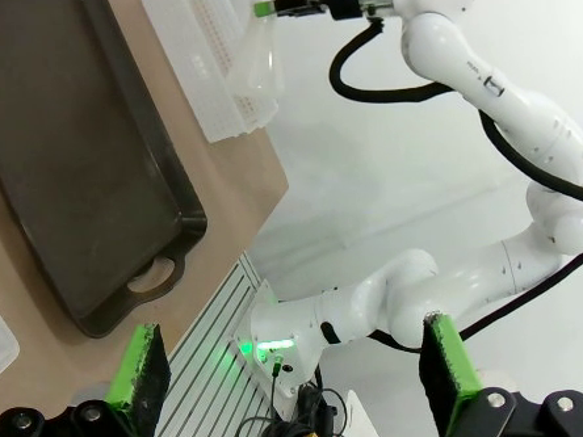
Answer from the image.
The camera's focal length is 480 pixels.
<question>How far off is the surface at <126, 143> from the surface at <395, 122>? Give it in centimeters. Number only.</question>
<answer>132.6</answer>
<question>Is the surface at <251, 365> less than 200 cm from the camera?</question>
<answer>yes</answer>
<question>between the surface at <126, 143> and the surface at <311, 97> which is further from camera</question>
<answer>surface at <311, 97></answer>
